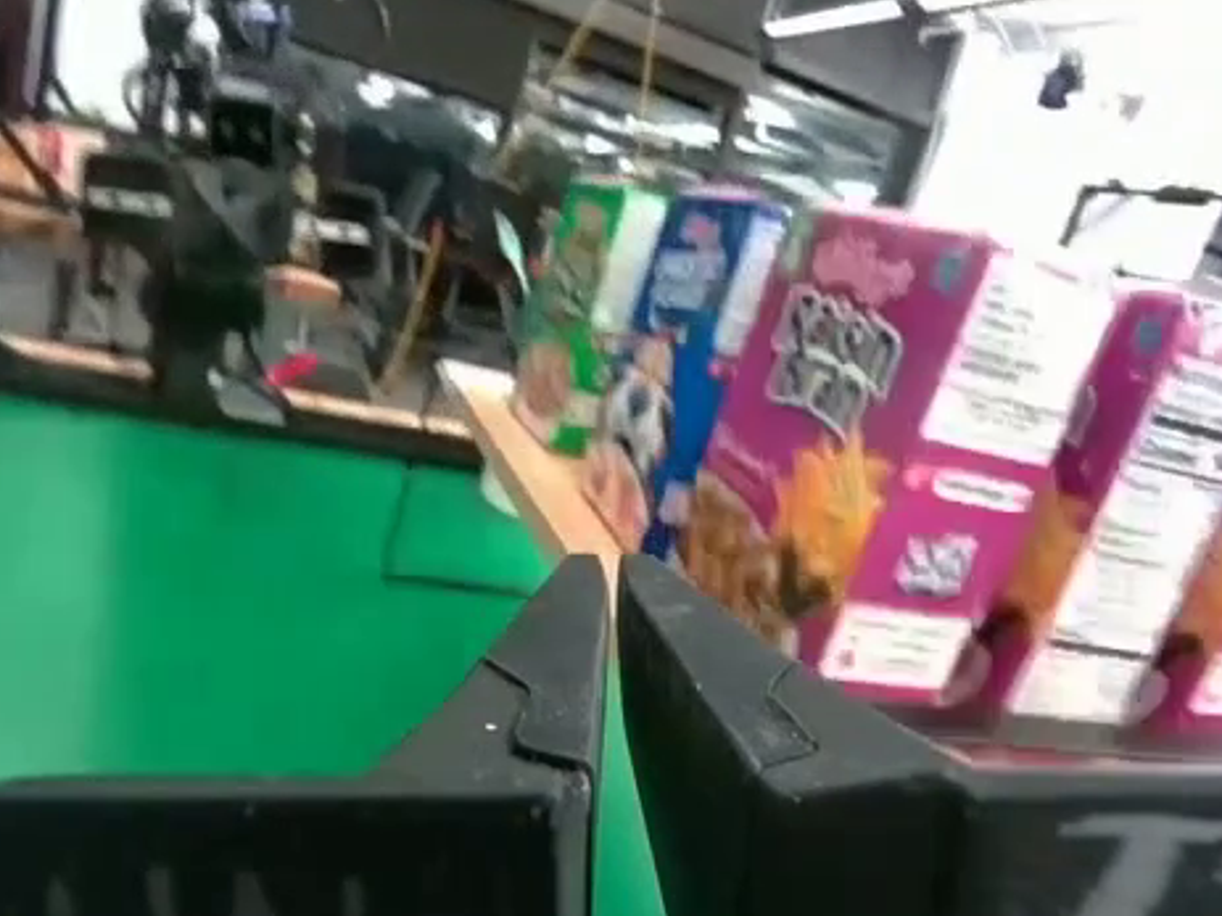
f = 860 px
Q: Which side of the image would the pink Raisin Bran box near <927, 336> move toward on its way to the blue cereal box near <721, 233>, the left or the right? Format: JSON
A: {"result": "left"}
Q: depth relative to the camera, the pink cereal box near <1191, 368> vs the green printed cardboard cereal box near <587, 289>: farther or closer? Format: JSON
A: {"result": "closer"}
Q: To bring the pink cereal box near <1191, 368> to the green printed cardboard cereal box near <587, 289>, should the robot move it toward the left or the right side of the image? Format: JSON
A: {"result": "left"}
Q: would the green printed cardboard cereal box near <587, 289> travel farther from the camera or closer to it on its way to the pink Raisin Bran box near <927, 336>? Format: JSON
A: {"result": "closer"}
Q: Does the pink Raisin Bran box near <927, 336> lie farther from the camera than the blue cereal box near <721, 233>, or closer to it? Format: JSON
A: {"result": "closer"}
